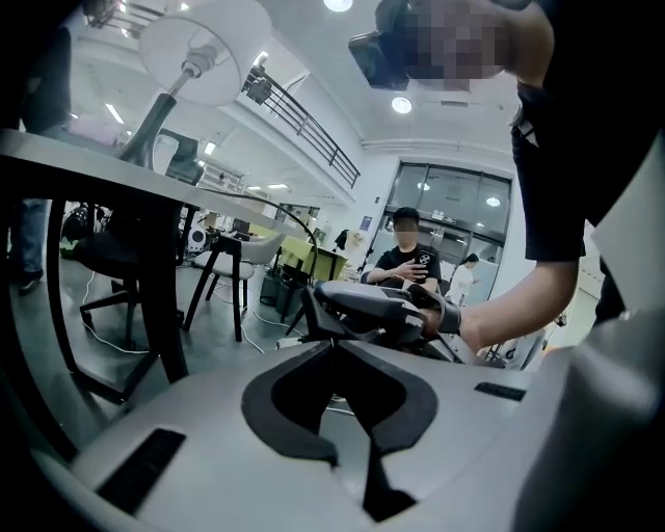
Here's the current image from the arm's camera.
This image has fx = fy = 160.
Operator: Can you see the chair?
Robot: Yes
Operator: how much further is the spot at pixel (314, 160) than the spot at pixel (260, 350) from the cam
Measure in feet.
Robot: Depth-wise, the spot at pixel (314, 160) exceeds the spot at pixel (260, 350) by 7.8 ft.
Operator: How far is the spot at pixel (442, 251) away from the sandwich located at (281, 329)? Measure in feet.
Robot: This photo doesn't show any sandwich.
